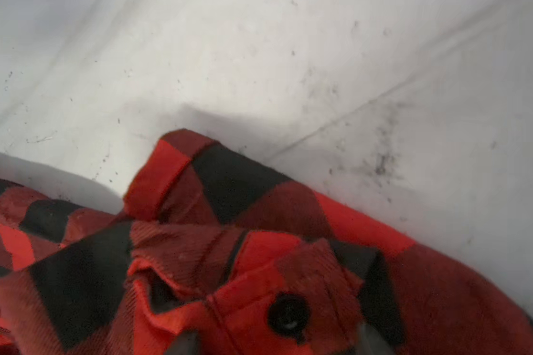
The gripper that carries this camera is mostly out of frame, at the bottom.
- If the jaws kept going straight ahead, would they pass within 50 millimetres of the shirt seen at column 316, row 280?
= Yes.
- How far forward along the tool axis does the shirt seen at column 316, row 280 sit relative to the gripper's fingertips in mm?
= 8
